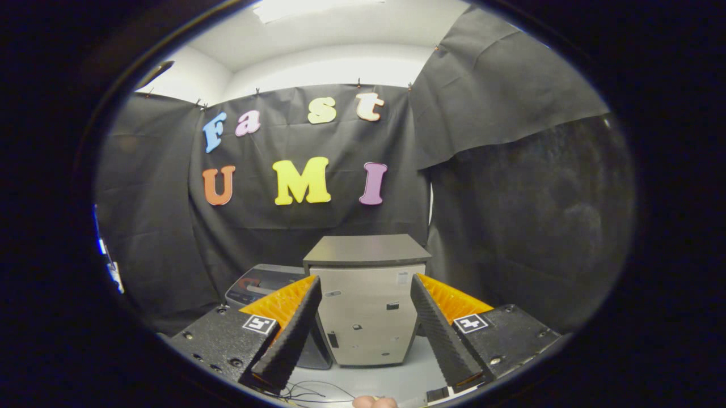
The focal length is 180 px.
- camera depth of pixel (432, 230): 37.3 in
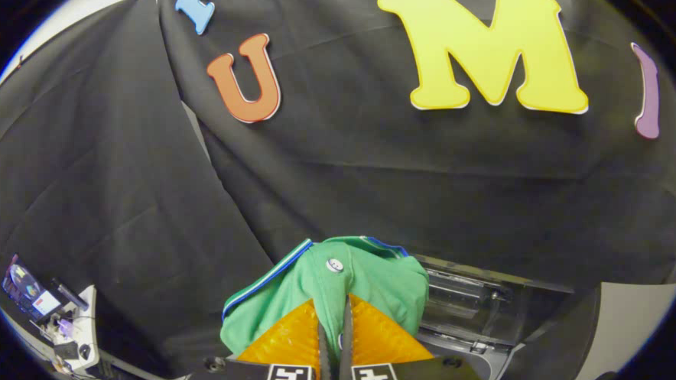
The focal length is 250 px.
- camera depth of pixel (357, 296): 5.1 in
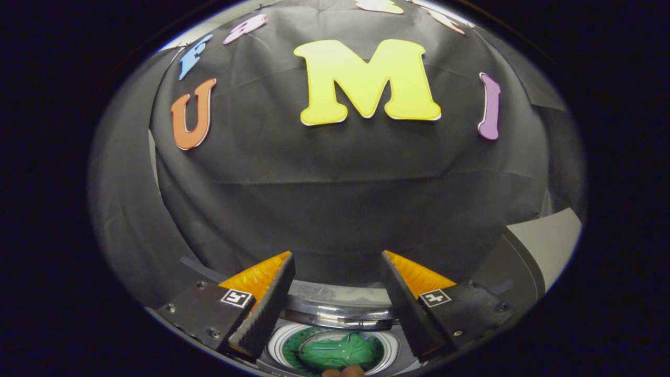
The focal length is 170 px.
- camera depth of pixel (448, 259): 18.4 in
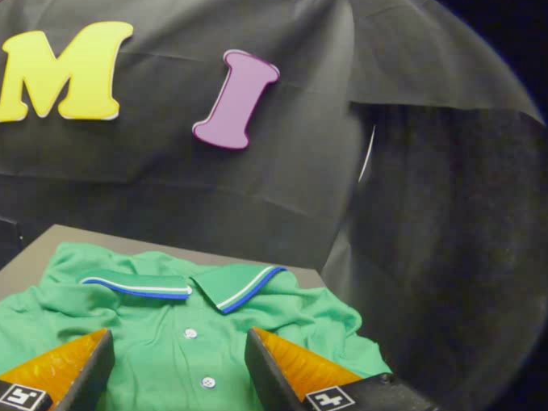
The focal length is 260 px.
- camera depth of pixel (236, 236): 28.1 in
